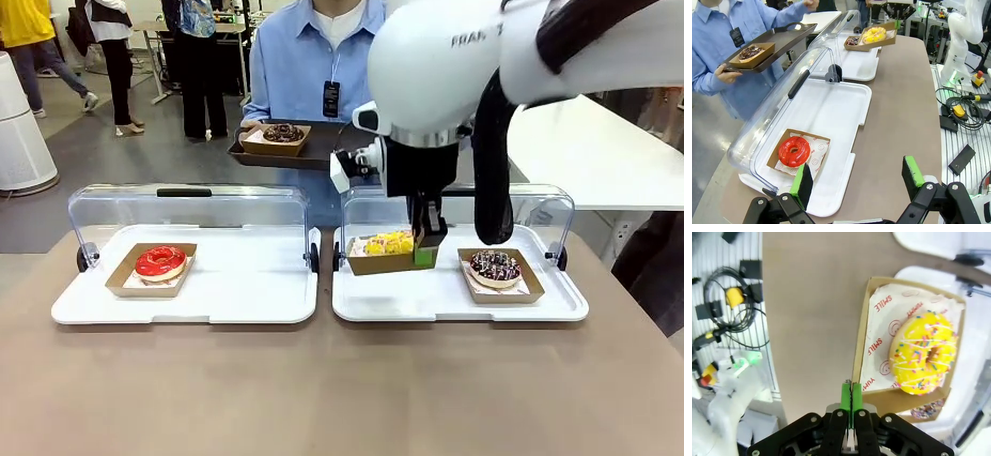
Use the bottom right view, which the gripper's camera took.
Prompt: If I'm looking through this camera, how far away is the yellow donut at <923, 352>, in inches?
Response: That's 6.2 inches.

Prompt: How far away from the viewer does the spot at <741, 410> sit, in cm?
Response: I'd estimate 44.3 centimetres.

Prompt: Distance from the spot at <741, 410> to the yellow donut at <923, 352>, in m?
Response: Best guess: 0.525 metres.

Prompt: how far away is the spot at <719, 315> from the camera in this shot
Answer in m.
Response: It's roughly 0.479 metres from the lens.

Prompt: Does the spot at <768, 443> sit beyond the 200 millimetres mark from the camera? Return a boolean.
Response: false

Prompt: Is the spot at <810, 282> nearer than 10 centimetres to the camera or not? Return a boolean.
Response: false

